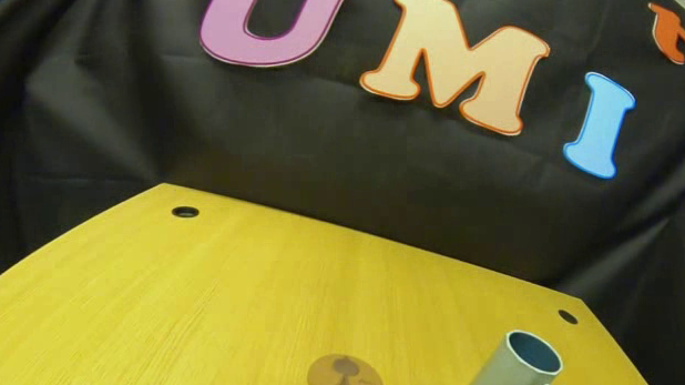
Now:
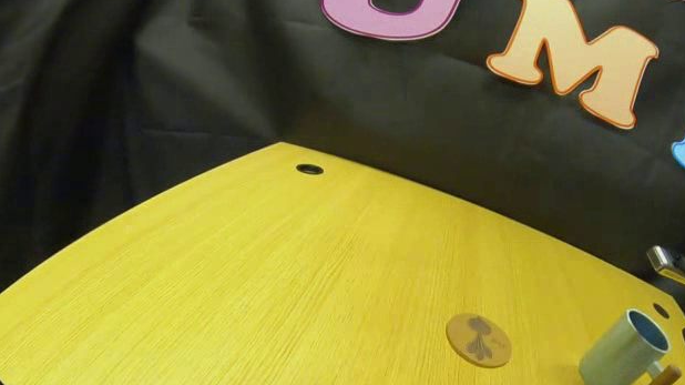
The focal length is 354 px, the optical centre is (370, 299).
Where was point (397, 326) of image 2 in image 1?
[252, 376]
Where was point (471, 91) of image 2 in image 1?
[346, 113]
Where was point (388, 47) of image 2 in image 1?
[261, 74]
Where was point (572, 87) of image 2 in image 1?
[452, 97]
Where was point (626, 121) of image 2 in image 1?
[512, 127]
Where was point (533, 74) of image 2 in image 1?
[409, 89]
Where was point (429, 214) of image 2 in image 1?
[304, 247]
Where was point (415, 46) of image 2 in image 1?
[287, 70]
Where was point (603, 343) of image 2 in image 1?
[488, 370]
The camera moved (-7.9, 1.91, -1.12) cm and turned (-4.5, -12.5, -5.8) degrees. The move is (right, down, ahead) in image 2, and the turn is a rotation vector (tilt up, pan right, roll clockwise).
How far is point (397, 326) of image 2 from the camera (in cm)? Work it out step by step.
Same point in image 1: (252, 376)
Lens distortion: too large to triangulate
Estimated depth ≈ 37.6 cm
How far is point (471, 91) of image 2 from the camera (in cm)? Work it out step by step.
Same point in image 1: (346, 113)
Lens distortion: too large to triangulate
Estimated depth ≈ 57.4 cm
